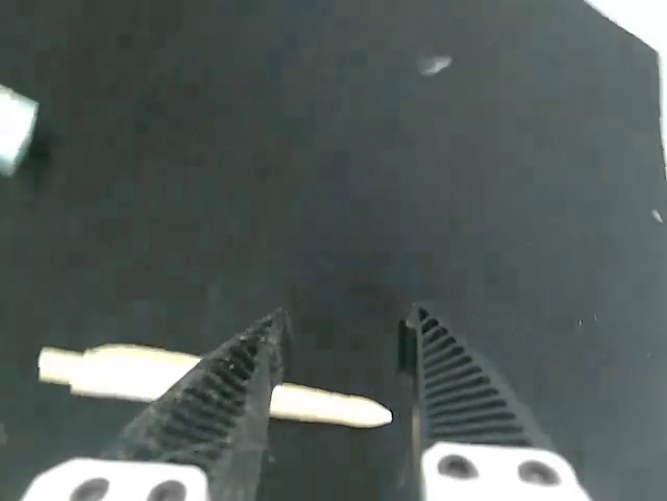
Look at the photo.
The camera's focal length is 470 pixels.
### Could you work out the distance between the yellow pen located at (116,372) and the point at (560,305)?
Roughly 11.0 inches

### Depth-wise, the yellow pen located at (116,372) or the point at (560,305): which comes first?
The yellow pen located at (116,372)

### Now find how far the point at (77,445) is from the point at (184,332).
Roughly 2.1 inches

